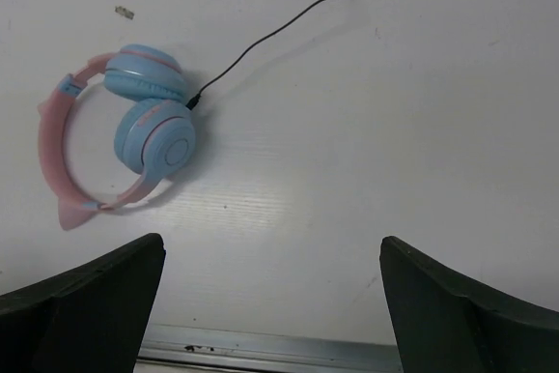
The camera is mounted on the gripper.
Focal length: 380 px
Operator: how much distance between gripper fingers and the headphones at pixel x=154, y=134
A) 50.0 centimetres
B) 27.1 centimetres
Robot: B) 27.1 centimetres
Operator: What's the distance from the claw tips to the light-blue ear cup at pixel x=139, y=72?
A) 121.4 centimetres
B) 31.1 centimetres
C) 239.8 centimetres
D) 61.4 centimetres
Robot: B) 31.1 centimetres
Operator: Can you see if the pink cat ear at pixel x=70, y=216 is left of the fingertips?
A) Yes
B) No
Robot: A) Yes
